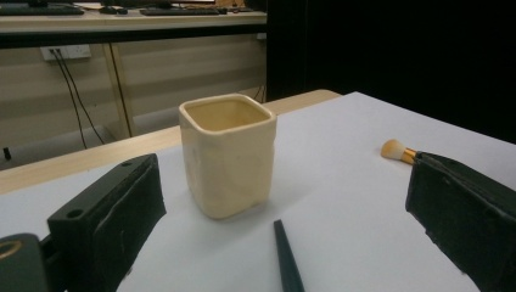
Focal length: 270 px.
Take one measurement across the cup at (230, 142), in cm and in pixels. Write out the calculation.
Real size ~ 12.9 cm
Endpoints: (224, 95), (240, 211)
Size in pixels = sqrt((240 - 224)**2 + (211 - 95)**2) = 117 px
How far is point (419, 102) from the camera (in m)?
1.053
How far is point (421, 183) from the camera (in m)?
0.083
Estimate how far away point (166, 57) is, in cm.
142.5
